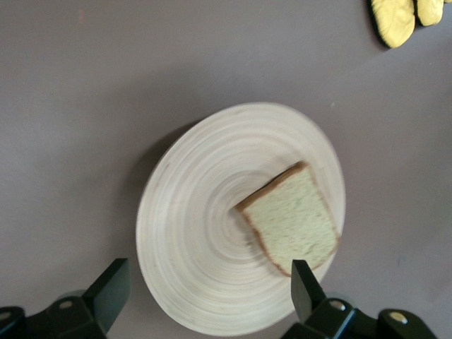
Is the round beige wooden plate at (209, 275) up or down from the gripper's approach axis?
Down.
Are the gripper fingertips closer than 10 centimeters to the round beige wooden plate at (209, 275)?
No.
